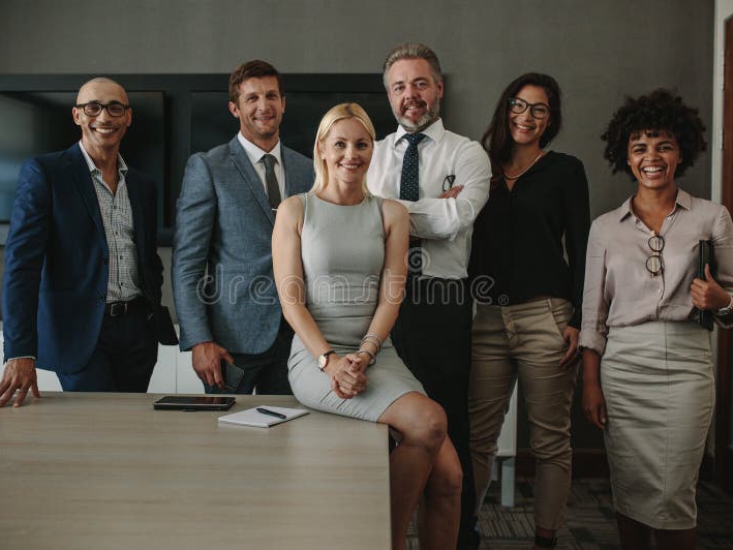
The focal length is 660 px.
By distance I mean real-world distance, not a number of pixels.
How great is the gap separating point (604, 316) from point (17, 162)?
10.2 feet

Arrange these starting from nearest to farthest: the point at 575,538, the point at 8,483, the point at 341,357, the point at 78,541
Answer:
the point at 78,541 < the point at 8,483 < the point at 341,357 < the point at 575,538

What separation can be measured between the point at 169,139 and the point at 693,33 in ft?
9.31

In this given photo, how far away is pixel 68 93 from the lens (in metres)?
3.51

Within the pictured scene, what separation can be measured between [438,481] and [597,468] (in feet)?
7.39

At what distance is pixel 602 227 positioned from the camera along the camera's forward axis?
2053mm

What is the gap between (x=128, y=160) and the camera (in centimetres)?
353

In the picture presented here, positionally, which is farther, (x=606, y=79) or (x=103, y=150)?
(x=606, y=79)

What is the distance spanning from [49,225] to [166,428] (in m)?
0.88

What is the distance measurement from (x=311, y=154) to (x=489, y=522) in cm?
201

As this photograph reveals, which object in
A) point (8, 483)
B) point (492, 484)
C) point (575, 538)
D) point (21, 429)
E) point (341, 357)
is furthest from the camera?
point (492, 484)

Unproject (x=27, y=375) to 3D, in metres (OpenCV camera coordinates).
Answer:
(-0.90, 0.27, 1.73)

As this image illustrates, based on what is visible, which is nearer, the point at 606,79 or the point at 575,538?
the point at 575,538

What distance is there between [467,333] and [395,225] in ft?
1.49

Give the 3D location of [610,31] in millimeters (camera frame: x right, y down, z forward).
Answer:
(1290, -1288, 3505)

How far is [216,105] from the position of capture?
3.51m

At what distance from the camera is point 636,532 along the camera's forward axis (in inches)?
78.8

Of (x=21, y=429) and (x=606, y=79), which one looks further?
(x=606, y=79)

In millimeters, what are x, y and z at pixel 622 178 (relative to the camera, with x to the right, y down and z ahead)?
(1374, -518, 3554)

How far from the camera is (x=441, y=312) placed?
1998 mm

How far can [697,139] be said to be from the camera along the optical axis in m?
1.98

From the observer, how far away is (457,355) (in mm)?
2034

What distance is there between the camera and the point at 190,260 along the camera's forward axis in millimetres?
2061
